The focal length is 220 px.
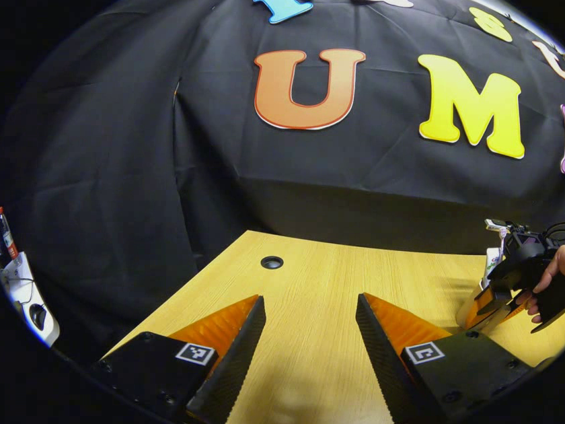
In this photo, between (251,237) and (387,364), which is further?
(251,237)

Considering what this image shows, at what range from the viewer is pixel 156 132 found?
48.2 centimetres

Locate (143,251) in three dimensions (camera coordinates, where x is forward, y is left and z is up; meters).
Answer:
(0.528, 0.413, -0.128)

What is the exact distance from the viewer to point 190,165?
57.9 centimetres

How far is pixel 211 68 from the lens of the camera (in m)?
0.454

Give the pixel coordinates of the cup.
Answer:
[470, 308]

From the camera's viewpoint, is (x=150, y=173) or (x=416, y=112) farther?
(x=150, y=173)

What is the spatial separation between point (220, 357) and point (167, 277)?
644mm

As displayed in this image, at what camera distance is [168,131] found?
0.509 m

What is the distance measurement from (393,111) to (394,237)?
0.361m

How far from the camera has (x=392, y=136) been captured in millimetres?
410

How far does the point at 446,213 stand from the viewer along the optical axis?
0.430 metres

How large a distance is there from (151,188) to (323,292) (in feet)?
1.715

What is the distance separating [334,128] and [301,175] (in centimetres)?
15.1

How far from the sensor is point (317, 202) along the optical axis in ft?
1.749

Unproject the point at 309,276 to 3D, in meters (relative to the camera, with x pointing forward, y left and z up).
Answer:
(0.423, -0.052, -0.150)

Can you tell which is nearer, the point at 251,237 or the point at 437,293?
the point at 437,293

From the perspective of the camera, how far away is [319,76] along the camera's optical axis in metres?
0.405
